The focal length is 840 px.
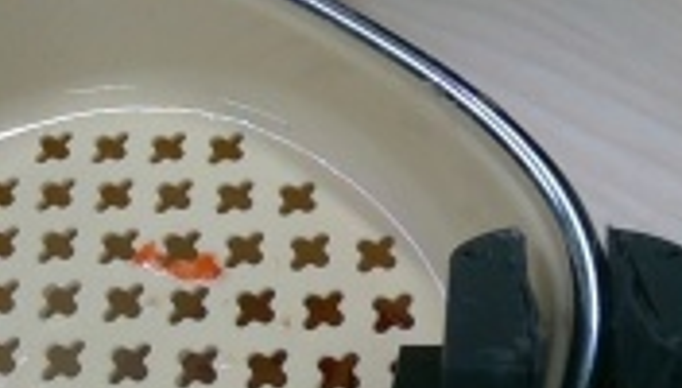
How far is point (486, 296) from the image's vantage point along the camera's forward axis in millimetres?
88

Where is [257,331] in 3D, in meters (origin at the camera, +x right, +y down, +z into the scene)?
(-0.012, 0.021, 0.129)

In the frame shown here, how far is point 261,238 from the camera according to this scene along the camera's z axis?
14.4 centimetres

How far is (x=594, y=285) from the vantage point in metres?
0.093

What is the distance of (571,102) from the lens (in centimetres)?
27.3

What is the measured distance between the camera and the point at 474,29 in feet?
0.983

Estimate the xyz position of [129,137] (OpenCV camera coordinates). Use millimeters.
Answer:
(-37, -10, 164)

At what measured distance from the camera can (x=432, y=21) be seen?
30.6 centimetres

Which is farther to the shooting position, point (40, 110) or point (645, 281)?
point (40, 110)

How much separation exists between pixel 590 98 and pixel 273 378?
18.4cm

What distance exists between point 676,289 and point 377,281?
57 millimetres

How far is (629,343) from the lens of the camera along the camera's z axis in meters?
0.084

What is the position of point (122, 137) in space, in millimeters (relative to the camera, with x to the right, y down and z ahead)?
(-39, -10, 165)

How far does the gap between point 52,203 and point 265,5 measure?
5.0cm

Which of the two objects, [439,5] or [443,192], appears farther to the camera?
[439,5]

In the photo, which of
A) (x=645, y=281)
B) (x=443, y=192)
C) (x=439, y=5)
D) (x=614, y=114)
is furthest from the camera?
(x=439, y=5)

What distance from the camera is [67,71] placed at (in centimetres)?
16.7

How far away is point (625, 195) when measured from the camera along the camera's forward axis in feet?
0.818

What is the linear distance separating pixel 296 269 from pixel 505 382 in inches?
2.66

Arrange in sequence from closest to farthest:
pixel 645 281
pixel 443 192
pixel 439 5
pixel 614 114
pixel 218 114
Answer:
pixel 645 281
pixel 443 192
pixel 218 114
pixel 614 114
pixel 439 5

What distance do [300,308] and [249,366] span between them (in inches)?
0.46

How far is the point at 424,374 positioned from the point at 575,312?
0.019 m

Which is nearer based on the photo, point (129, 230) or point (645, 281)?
point (645, 281)
